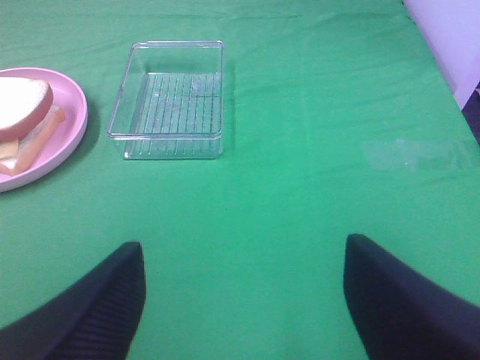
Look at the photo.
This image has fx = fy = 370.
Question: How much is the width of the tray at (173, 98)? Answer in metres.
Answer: 0.143 m.

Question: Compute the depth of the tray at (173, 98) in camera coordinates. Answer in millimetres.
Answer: 539 mm.

